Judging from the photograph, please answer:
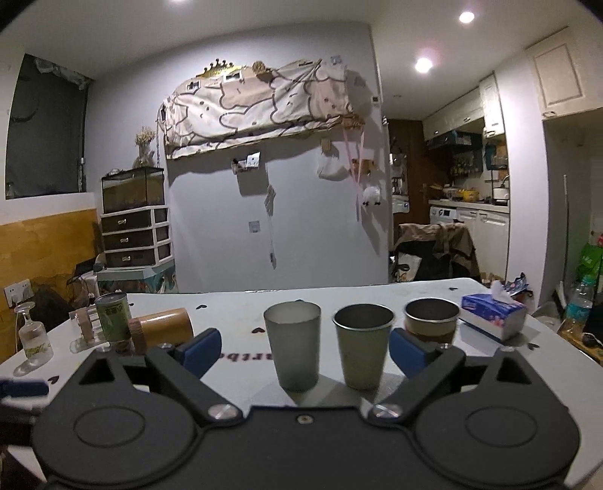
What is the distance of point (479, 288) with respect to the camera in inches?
25.71

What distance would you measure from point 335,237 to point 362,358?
104.2cm

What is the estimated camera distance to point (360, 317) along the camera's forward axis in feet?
1.265

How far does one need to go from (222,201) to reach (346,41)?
3.496ft

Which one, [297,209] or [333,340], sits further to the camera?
[297,209]

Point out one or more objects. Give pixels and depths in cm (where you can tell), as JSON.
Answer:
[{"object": "paper coffee cup", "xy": [432, 319]}, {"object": "tissue pack", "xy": [494, 313], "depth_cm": 40.7}, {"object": "metal cup", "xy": [364, 345], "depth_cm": 32.3}]

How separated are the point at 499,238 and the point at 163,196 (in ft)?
7.493

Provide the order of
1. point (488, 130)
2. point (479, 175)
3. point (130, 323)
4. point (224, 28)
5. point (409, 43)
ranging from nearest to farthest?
point (130, 323)
point (224, 28)
point (409, 43)
point (488, 130)
point (479, 175)

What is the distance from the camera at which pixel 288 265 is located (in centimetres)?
138.1

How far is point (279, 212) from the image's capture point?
4.360 ft

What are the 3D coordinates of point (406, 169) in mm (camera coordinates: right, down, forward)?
(1223, -1152, 3229)

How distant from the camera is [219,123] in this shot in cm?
119.5

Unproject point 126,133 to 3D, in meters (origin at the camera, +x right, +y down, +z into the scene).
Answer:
(-1.040, -0.734, 1.234)

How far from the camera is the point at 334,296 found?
0.708 metres

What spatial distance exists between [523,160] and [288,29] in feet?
5.407

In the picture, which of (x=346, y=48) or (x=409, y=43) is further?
(x=409, y=43)

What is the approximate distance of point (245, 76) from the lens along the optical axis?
45.42 inches

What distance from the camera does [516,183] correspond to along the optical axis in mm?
1484
